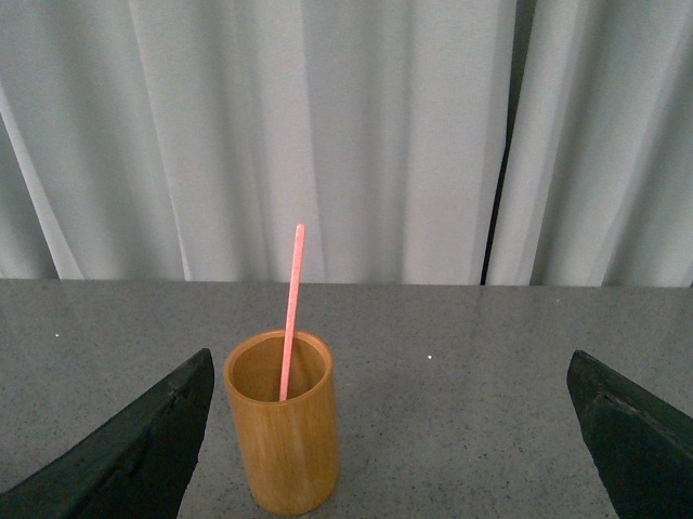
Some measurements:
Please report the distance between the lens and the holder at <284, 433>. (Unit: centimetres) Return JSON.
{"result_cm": 29.8}
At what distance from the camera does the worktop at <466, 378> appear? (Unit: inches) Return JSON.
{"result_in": 19.1}
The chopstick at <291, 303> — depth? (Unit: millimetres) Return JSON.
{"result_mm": 343}
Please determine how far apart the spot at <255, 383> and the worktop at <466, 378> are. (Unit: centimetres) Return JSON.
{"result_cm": 25.0}
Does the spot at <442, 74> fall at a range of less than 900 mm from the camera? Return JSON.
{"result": true}
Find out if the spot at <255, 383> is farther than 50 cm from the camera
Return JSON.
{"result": false}
